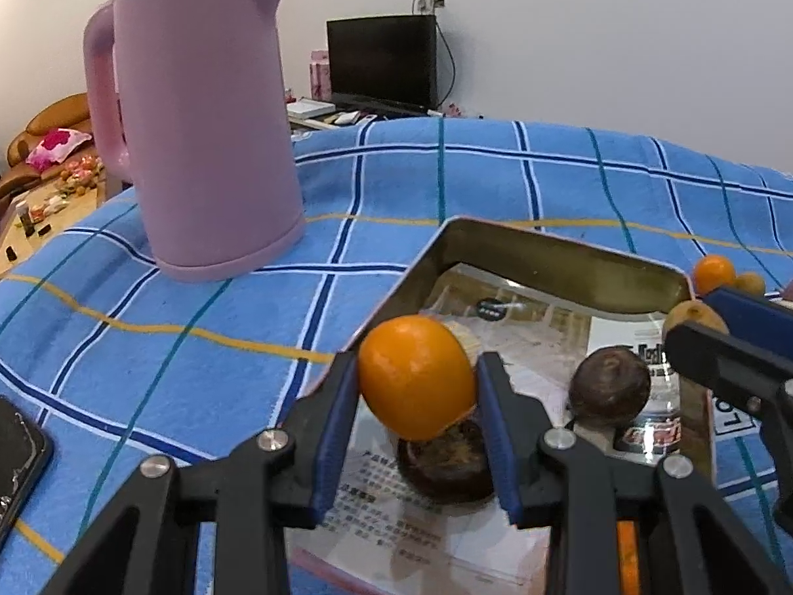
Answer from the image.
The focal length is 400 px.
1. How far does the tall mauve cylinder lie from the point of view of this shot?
roughly 21.5 centimeters
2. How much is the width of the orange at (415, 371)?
roughly 3.3 centimeters
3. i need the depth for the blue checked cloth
roughly 18.9 centimeters
